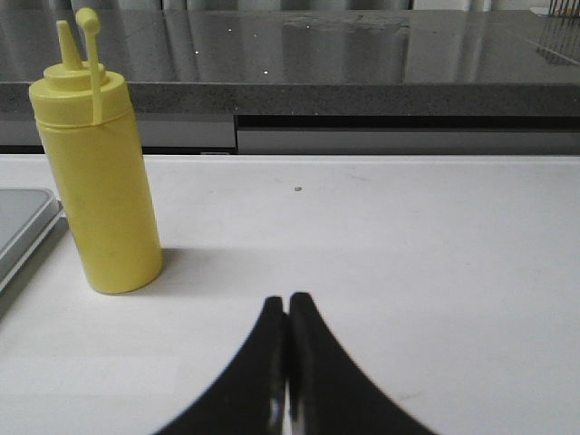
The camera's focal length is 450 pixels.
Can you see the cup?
no
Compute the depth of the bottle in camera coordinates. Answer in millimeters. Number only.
304
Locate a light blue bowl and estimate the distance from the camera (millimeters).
light blue bowl not found
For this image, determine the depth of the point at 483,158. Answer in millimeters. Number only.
571
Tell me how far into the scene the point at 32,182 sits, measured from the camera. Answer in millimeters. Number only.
531
